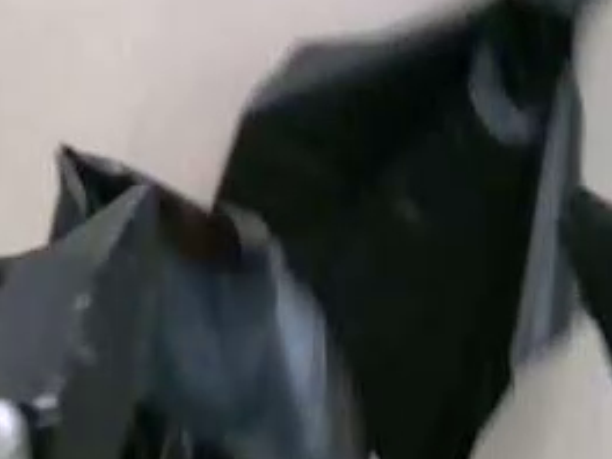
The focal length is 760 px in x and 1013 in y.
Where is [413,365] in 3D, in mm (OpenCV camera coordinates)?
(68, 65, 485)

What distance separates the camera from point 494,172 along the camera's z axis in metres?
0.45

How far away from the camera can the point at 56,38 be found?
642mm

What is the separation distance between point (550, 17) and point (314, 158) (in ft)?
0.52

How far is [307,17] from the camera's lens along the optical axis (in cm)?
55.2

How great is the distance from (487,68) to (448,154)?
0.146 ft

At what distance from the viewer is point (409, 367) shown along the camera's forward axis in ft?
1.60

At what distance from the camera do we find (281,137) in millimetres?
500

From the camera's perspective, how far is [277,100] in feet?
1.63

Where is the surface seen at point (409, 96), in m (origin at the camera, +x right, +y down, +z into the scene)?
(0.063, -0.062, 0.471)

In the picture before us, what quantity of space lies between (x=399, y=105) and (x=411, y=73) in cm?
1.7

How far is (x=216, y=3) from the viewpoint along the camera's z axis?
578 mm

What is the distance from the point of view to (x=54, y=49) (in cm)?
64.4

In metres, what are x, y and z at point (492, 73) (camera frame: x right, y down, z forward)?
(0.110, -0.070, 0.454)

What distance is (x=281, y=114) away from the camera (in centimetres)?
49.7
